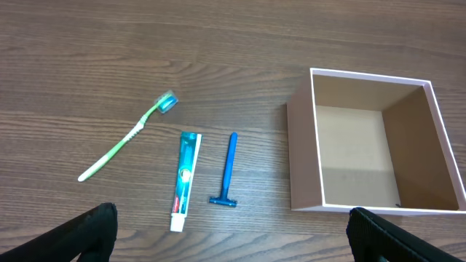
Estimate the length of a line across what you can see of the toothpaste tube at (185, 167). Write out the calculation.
Actual span ≈ 14.5 cm
Edge pixels: (175, 230), (192, 132)
Apparent span = √((192 − 175)² + (230 − 132)²) = 99 px
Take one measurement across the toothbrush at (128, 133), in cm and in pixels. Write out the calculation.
Actual span ≈ 18.7 cm
Edge pixels: (78, 179), (174, 94)
Apparent span = √((174 − 78)² + (179 − 94)²) = 128 px
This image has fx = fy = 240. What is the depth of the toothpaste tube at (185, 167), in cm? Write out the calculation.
Depth = focal length × actual span ÷ apparent span = 240 × 14.5 ÷ 99 = 35.2 cm
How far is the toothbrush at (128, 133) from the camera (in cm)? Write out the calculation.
Depth = focal length × actual span ÷ apparent span = 240 × 18.7 ÷ 128 = 35.1 cm
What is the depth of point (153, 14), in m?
0.464
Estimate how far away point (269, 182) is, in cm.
36.8
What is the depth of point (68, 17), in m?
0.438
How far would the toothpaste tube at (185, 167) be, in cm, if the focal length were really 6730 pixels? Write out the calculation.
Depth = focal length × actual span ÷ apparent span = 6730 × 14.5 ÷ 99 = 985.7 cm
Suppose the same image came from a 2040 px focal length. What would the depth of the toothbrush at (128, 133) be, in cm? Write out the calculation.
Depth = focal length × actual span ÷ apparent span = 2040 × 18.7 ÷ 128 = 298.0 cm
